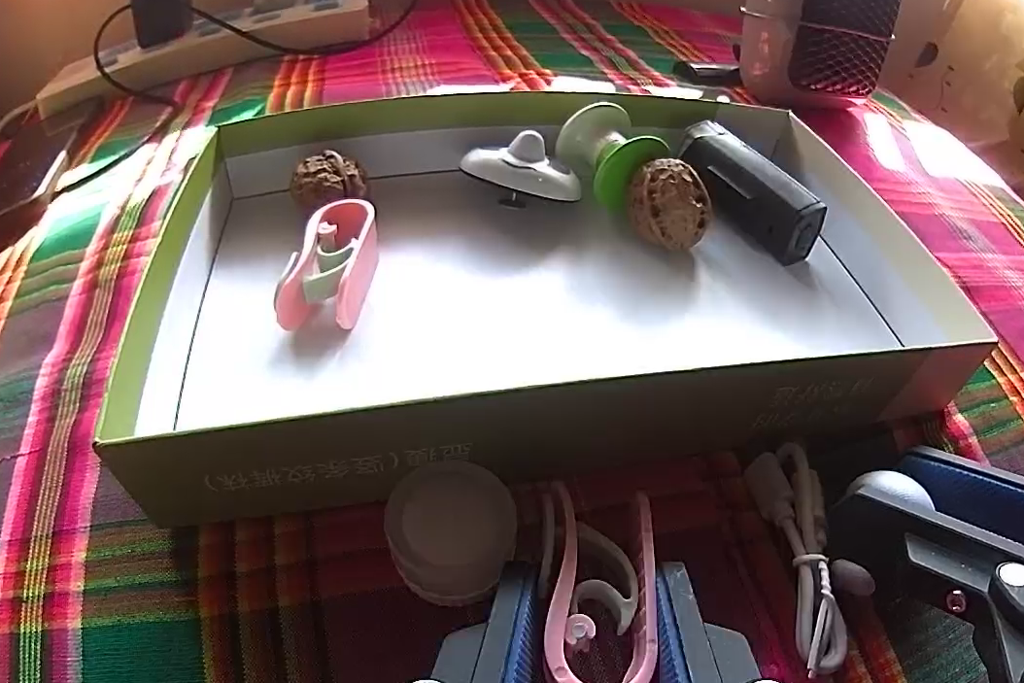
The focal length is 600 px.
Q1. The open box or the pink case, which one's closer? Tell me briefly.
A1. Should be the open box.

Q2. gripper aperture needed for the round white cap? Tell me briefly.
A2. About 2.7 centimeters across.

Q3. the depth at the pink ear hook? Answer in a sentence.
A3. The pink ear hook sits about 11.4 centimeters away.

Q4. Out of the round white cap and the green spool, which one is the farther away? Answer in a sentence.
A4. The green spool is further away.

